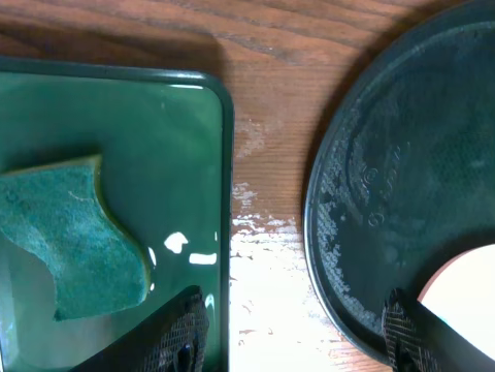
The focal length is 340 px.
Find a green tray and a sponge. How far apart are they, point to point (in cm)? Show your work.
Green tray: at (195, 155), depth: about 26.1 cm
Sponge: at (67, 233), depth: about 22.9 cm
Offset across the image: about 9.7 cm
Depth offset = 26.1 - 22.9 = 3.2 cm
Straight-line distance = sqrt(offset across the image^2 + depth offset^2) = sqrt(9.7^2 + 3.2^2) = 10.2 cm
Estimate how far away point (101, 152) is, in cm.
24.6
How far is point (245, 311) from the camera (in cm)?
30.9
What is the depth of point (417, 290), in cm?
34.0
